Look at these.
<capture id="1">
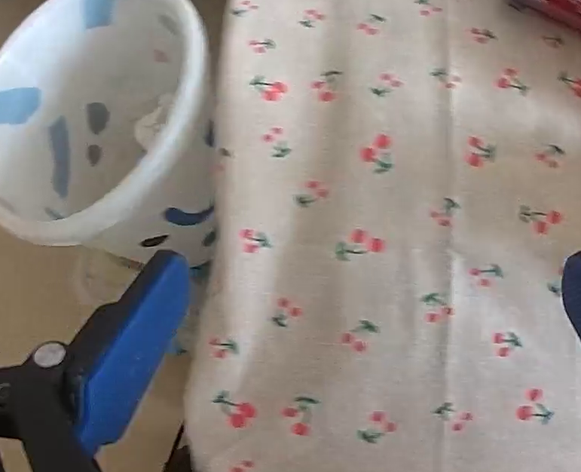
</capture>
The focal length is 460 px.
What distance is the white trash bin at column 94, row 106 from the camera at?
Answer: The white trash bin at column 94, row 106 sits about 380 millimetres away.
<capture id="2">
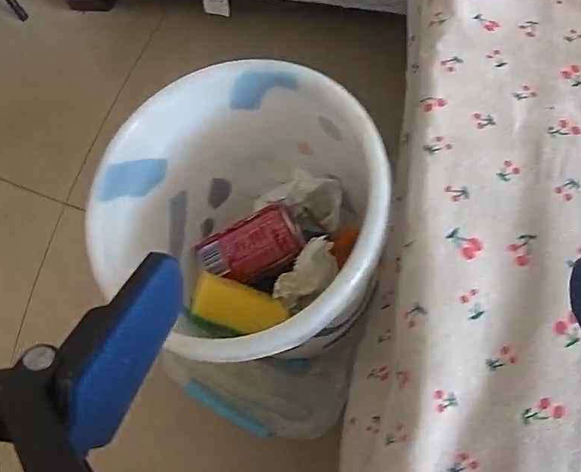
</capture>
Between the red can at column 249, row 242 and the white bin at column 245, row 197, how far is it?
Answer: Just about 66 millimetres.
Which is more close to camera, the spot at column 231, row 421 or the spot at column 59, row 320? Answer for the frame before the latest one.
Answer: Closer: the spot at column 231, row 421
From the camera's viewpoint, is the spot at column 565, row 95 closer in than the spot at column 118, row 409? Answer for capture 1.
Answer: no
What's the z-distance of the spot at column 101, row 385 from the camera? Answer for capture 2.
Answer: About 79 millimetres from the camera.
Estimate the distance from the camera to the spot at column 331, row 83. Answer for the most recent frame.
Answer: The depth is 266 millimetres.
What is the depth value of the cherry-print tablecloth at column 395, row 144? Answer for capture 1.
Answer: About 196 millimetres.
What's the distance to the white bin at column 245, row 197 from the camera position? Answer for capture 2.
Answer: That's 423 millimetres.
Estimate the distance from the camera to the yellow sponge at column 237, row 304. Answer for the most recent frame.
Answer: Maybe 302 millimetres.
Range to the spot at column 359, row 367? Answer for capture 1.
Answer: The depth is 178 millimetres.
